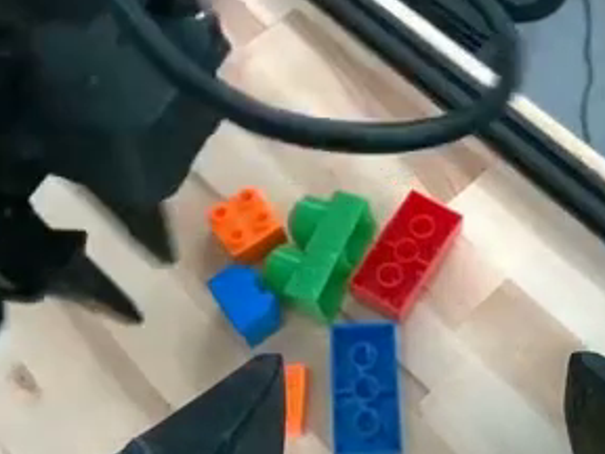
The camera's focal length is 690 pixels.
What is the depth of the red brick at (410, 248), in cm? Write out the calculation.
True span ~ 6.8 cm
Endpoints: (372, 308), (440, 202)
Span in pixels = sqrt((440 - 372)**2 + (308 - 202)**2) = 126 px
Depth = focal length * true span / span in pixels = 690 * 6.8 / 126 = 37.2 cm
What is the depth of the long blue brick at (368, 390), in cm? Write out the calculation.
True span ~ 3.3 cm
Endpoints: (329, 391), (399, 390)
Span in pixels = sqrt((399 - 329)**2 + (391 - 390)**2) = 70 px
Depth = focal length * true span / span in pixels = 690 * 3.3 / 70 = 32.5 cm
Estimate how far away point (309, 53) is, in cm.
43.4
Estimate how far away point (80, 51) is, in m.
0.187
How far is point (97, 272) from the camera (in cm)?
26.4
